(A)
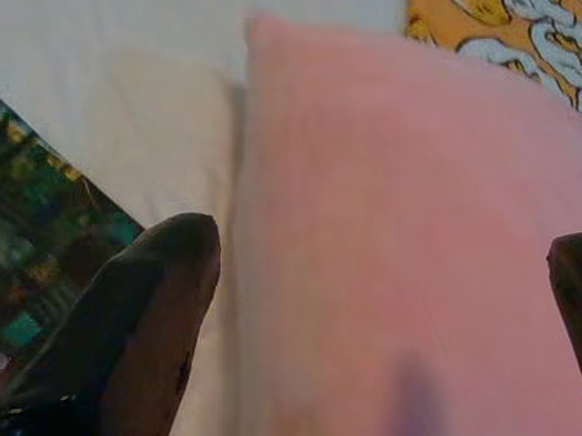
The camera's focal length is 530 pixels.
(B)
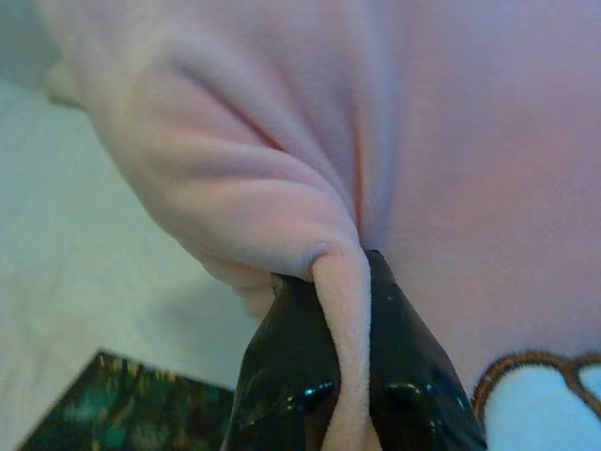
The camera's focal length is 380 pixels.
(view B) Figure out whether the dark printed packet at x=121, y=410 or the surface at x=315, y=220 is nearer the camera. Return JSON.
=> {"result": "surface at x=315, y=220"}
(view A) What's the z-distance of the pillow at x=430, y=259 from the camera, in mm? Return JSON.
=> {"result_mm": 193}
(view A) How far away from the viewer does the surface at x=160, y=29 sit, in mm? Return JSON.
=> {"result_mm": 356}
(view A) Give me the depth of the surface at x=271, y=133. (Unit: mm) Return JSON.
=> {"result_mm": 272}
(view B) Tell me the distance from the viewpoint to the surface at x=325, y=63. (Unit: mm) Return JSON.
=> {"result_mm": 85}
